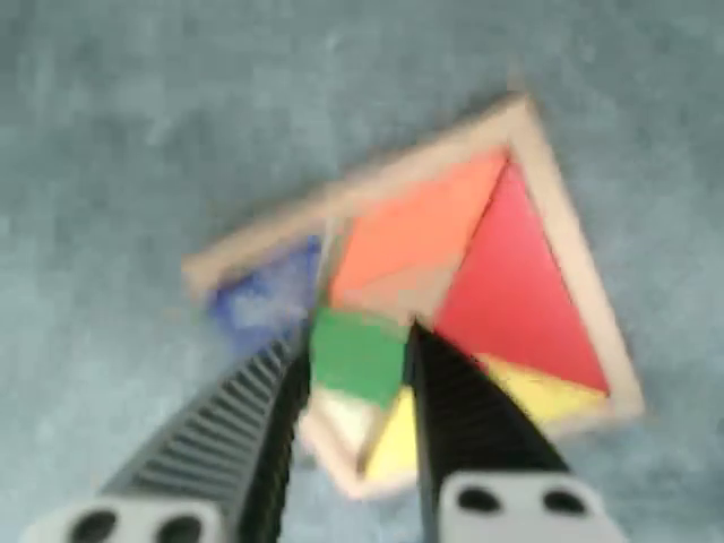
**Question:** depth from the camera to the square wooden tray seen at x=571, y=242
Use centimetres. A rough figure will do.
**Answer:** 16 cm

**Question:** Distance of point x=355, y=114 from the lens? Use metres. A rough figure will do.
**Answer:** 0.14 m

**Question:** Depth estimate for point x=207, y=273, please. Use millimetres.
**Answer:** 159 mm

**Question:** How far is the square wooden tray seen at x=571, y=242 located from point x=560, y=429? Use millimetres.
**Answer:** 78 mm

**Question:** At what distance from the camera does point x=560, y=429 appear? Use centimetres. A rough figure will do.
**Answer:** 19 cm

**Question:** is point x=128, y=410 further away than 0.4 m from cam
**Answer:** no

